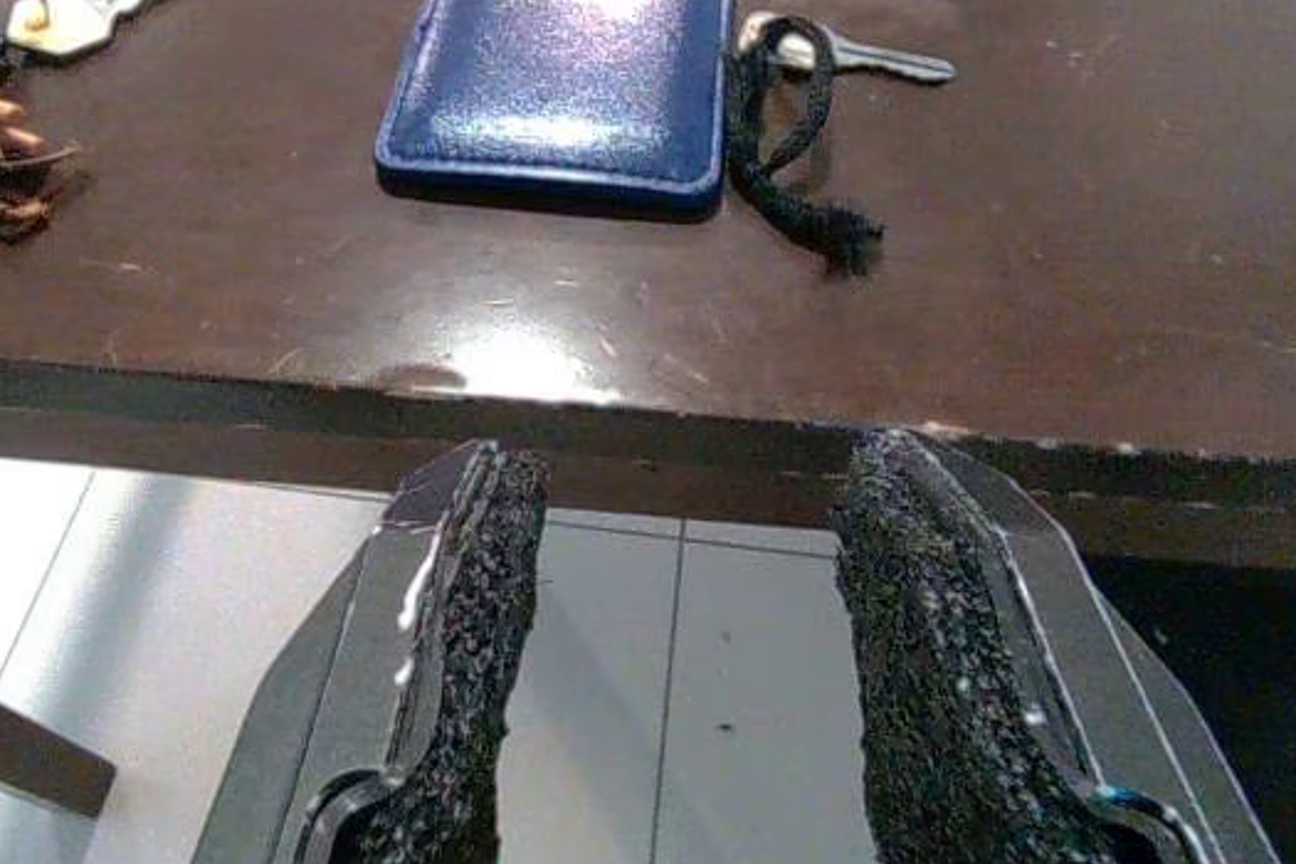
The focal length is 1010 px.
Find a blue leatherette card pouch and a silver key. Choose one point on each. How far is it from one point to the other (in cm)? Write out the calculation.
Blue leatherette card pouch: at (576, 20), depth ~ 22.0 cm
Silver key: at (82, 18), depth ~ 22.9 cm
Gap in the image plane ~ 11.5 cm
Depth gap = 22.9 - 22.0 = 0.9 cm
Distance = sqrt(gap in the image plane**2 + depth gap**2) = sqrt(11.5**2 + 0.9**2) = 11.5 cm
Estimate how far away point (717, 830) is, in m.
0.775
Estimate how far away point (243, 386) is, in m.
0.179
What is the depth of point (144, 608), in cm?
86.8
